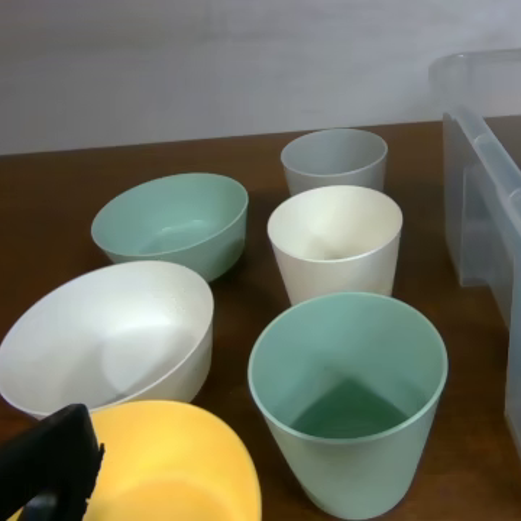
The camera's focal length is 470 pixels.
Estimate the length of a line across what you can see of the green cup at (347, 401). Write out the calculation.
True span ≈ 7.4 cm
Edge pixels: (248, 368), (429, 428)
Span in pixels = √((429 − 248)² + (428 − 368)²) = 191 px
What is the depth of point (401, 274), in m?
0.353
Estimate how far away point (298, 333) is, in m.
0.212
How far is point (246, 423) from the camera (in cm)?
26.2
